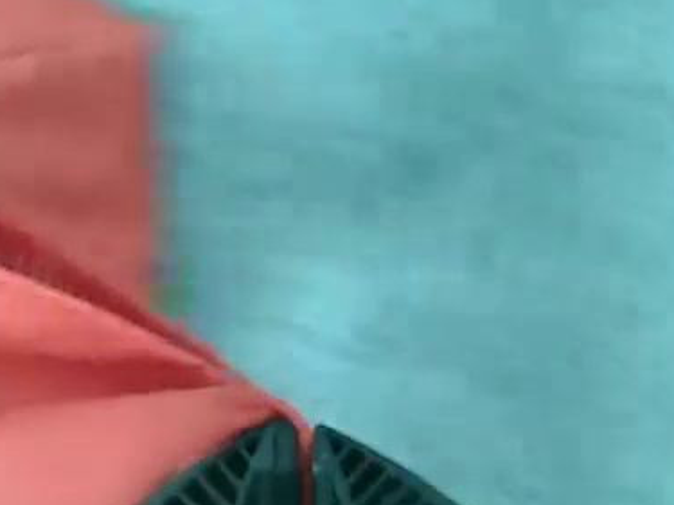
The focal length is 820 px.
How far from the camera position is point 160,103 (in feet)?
0.554

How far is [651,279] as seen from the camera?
6.93 inches

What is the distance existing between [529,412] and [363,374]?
0.038 metres

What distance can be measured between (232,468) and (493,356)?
0.080 m

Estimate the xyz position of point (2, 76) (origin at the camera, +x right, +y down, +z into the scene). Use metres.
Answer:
(-0.064, -0.033, 0.159)

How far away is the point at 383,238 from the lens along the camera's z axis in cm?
17.6

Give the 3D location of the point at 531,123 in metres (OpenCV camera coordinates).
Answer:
(0.039, -0.026, 0.165)

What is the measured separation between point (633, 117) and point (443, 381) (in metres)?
0.068

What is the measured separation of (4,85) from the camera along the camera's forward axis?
0.159 metres

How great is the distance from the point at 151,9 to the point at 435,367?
9.6 cm

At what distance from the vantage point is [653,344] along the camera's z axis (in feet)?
0.588

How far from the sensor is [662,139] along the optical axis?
16.5cm

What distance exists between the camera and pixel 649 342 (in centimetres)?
17.9

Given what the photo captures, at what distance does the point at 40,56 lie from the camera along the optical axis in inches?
6.31

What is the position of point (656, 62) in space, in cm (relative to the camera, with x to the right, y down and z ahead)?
(6.1, -3.6, 16.1)

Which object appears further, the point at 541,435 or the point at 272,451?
the point at 541,435

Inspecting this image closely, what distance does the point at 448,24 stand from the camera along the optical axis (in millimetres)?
164

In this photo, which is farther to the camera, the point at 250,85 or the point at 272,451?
the point at 250,85

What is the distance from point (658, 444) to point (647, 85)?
80 millimetres

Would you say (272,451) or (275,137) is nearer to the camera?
(272,451)

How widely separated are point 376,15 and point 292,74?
0.020m
